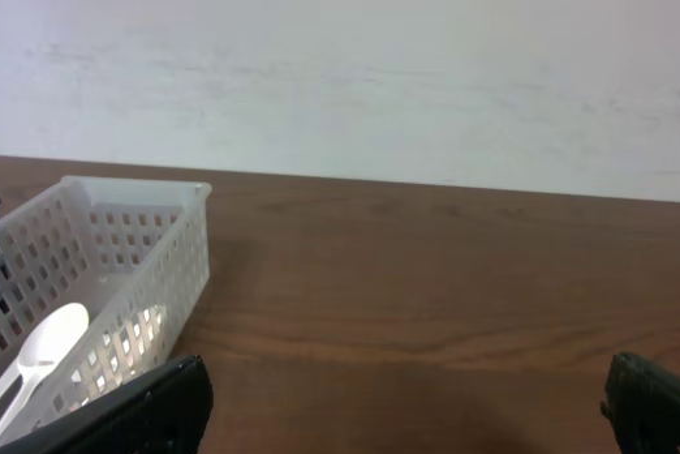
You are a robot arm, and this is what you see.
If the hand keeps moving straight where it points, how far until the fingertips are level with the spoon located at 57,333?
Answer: Roughly 16.8cm
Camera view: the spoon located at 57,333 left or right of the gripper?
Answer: Left
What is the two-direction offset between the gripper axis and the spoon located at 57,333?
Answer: Left 24.5cm and down 11.8cm
